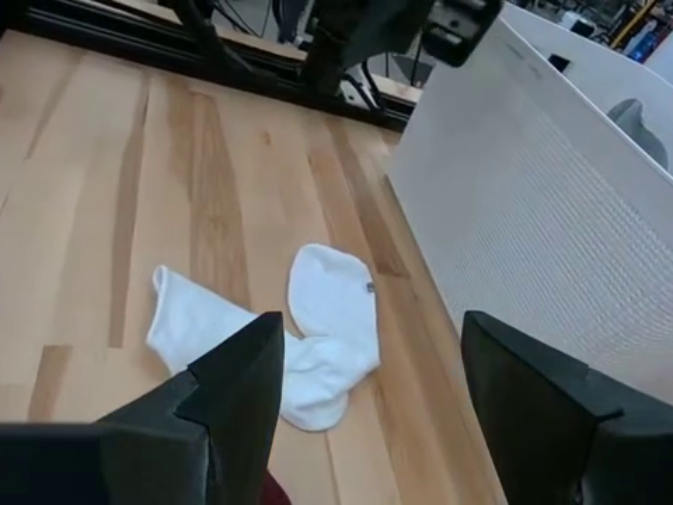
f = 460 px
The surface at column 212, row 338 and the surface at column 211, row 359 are 9.6 in apart.
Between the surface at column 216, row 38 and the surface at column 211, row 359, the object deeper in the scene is the surface at column 216, row 38.
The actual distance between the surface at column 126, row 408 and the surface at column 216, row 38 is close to 21.5 in.
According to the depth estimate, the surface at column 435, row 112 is 19.0 in from the camera.
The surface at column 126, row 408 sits 2.5 in from the camera.
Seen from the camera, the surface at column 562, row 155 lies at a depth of 12.8 in.
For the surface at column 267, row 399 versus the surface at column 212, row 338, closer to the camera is the surface at column 267, row 399.
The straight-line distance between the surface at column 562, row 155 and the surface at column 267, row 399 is 12.2 in.
